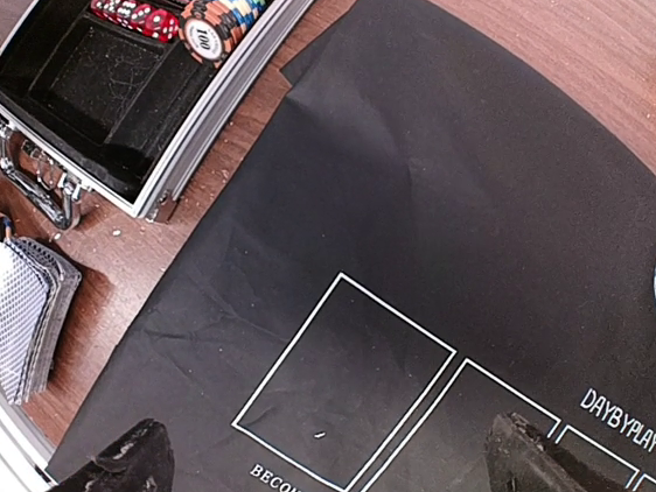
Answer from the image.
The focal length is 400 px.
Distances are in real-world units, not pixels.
distance point <403, 401> to point <84, 234>:
207 mm
depth reading for point <102, 152>:
197 mm
point <74, 349> depth value:
207 mm
which farther point <84, 234> or point <636, 189>:
Point <84, 234>
point <88, 317> camera depth:
208 mm
